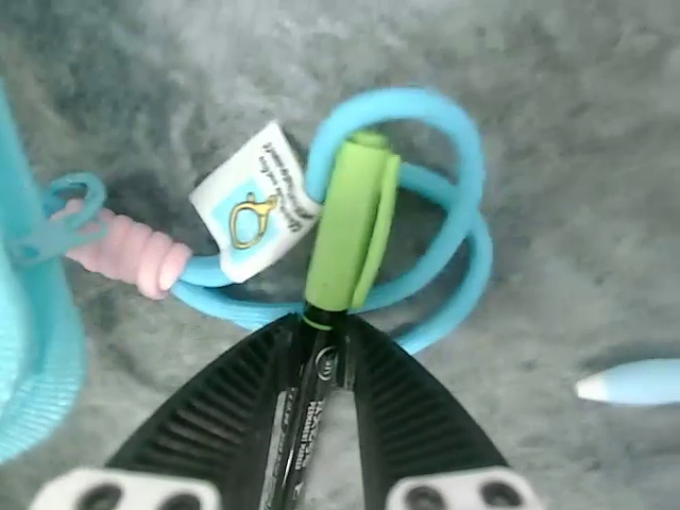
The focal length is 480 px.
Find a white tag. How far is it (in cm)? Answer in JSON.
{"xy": [256, 203], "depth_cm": 11.8}
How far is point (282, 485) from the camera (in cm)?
13.0
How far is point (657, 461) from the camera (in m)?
0.14
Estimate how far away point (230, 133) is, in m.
0.12
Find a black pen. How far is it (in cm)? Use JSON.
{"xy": [345, 227], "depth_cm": 11.0}
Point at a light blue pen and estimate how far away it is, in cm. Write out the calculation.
Pixel: (632, 384)
Edges: (626, 363), (628, 404)
Size in the image = √((628 − 626)² + (404 − 363)²) = 41 px
Physical size ≈ 1.0 cm
Distance from the camera = focal length × physical size ÷ size in the image = 480 × 1.0 ÷ 41 = 11.7 cm
